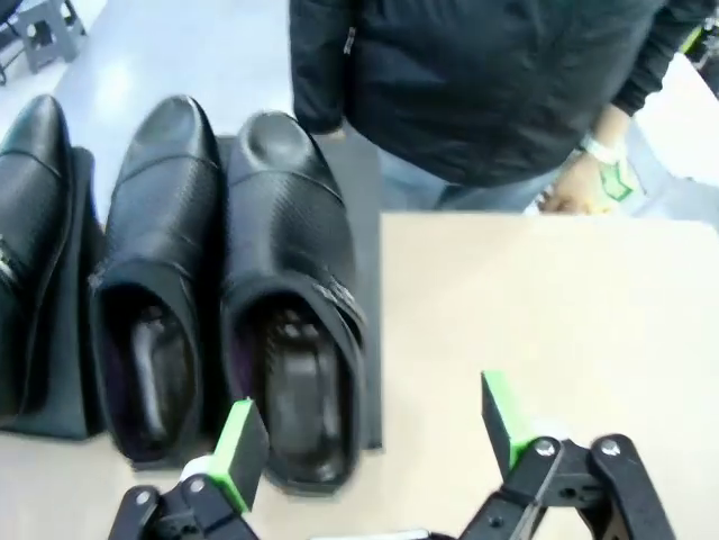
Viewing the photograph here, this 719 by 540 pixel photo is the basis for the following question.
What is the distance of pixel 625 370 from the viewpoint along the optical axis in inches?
16.49

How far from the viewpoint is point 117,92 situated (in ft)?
4.333

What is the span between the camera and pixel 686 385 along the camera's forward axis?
42.9 cm

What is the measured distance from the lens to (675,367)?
0.435 m

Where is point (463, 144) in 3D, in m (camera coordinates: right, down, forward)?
(0.121, -0.157, 0.462)

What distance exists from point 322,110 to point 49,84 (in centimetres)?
173.1

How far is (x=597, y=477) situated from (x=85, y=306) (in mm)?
336

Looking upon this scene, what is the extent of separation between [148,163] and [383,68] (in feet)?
0.923

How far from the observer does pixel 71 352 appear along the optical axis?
25.5 centimetres

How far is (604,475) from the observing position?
8.1 cm

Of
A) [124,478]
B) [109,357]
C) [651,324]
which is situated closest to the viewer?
[109,357]

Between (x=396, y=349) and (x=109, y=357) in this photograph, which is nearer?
(x=109, y=357)

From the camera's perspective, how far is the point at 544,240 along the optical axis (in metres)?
0.464

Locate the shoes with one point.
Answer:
(225,326)

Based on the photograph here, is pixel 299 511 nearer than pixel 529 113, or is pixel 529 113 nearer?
pixel 299 511

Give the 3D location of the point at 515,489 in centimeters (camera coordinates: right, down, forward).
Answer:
(3.6, 5.0, 8.3)

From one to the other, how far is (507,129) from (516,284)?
17.5 cm

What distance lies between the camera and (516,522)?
0.075 metres
